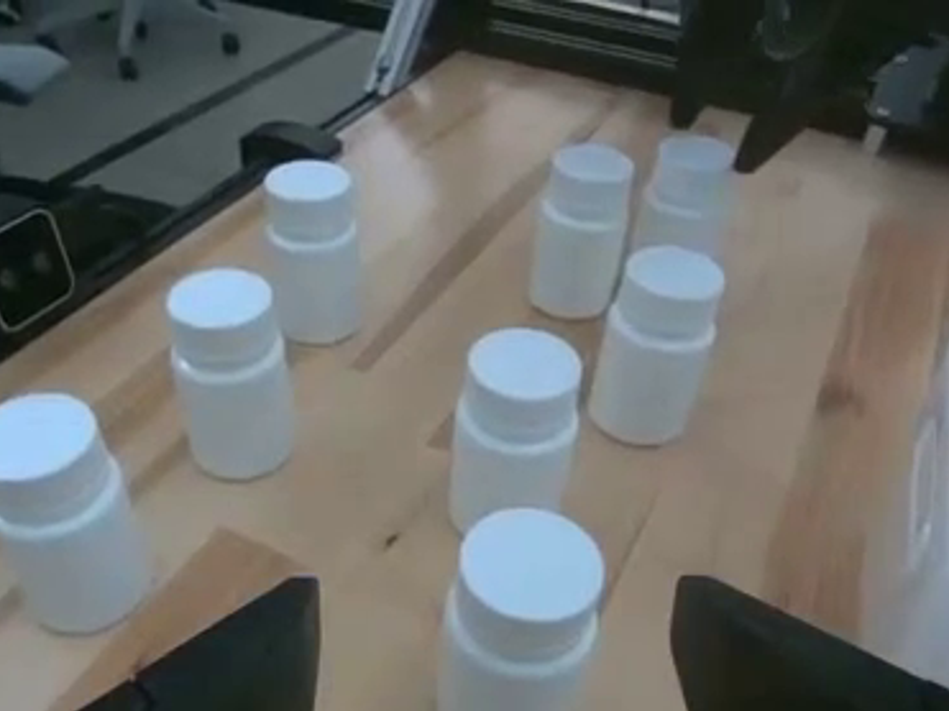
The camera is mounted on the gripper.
Q1. Trimming the picture from its left side, which would disappear sooner: the cap seen at (528, 561) or the bottle seen at (54, 510)?
A1. the bottle

Q2. If the bottle seen at (54, 510) is the target, which direction of camera turn would worsen the aim, left or right?
A2. right

